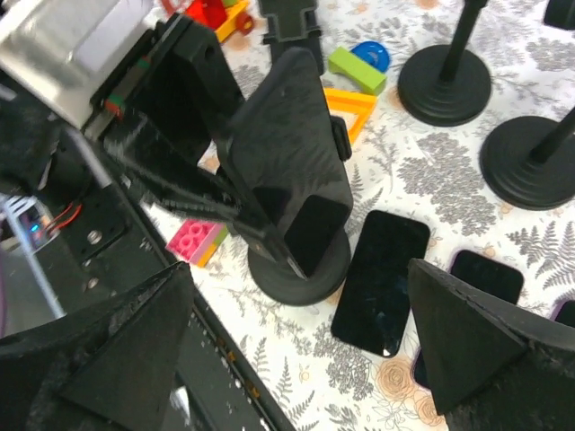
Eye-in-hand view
If y counts upward from the bottom of the image, does max(y of the phone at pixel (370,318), y of the green block at pixel (347,65)) equal the y of the phone?
[A] no [B] yes
[A]
If the photo is cropped starting at the upper edge, would the green block at pixel (347,65) be removed before the phone?
[A] no [B] yes
[B]
